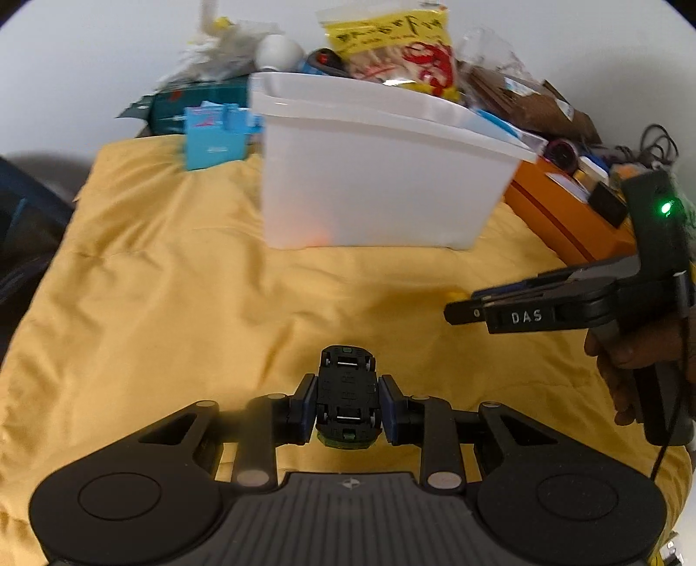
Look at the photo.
the point at (354,478) range from camera ... 6 cm
the point at (361,146) depth estimate ... 22 cm
depth reading for the point at (296,197) ... 25 cm
the point at (428,477) camera depth ... 6 cm
the point at (576,340) depth ... 28 cm
the point at (525,381) z distance from camera ... 23 cm
